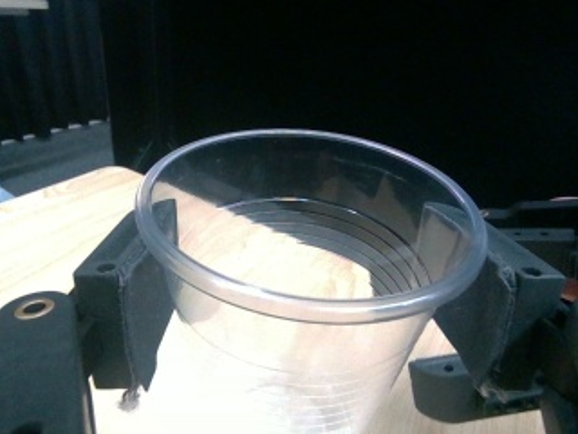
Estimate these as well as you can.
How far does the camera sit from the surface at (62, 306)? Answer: approx. 65 mm
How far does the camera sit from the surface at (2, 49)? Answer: approx. 1740 mm
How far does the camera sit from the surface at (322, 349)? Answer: approx. 67 mm
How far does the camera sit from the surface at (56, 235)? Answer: approx. 374 mm
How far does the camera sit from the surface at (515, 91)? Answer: approx. 739 mm
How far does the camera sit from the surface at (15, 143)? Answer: approx. 1944 mm
